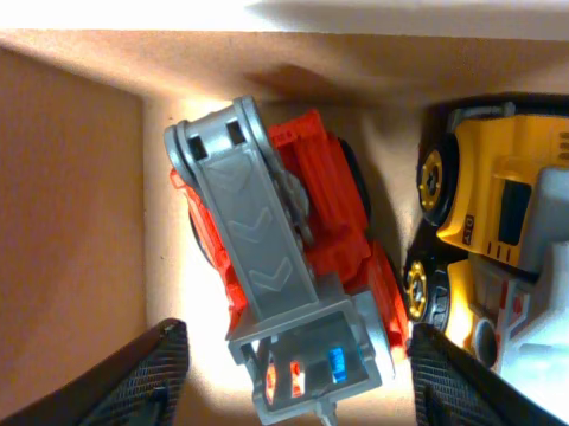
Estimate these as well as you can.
- Which is nearer to the camera, would you say: pixel 404,385 or the yellow truck located at 513,178?
= yellow truck located at 513,178
- Tell me the distance between the camera and the red fire truck located at 277,250. Measure in meters. Roughly is fine. Just the number.
= 0.10
- Estimate the camera's range to pixel 496,77. Measure in meters. Roughly is fine. Just the number.
= 0.10
- How far away from the viewer does pixel 428,402 sit, in meters? Roughly is fine. Just the number.
= 0.08
